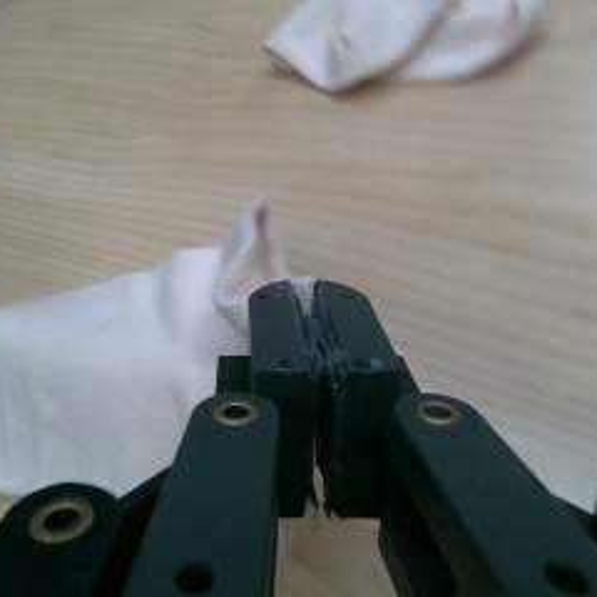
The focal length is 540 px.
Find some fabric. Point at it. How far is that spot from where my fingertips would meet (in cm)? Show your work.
Where the fingertips would meet: at (303, 329), depth ≈ 11.2 cm
Fabric: at (351, 43), depth ≈ 22.4 cm
Forward = object depth − fingertip depth = 22.4 − 11.2 = 11.2 cm
Right of the fingertips ≈ 2.9 cm
Down from the fingertips ≈ -11.2 cm
Distance = √(forward² + right² + down²) = √(11.2² + 2.9² + (-11.2)²) = 16.1 cm
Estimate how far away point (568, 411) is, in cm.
13.3
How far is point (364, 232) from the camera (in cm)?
18.5
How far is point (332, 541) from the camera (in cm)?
12.4
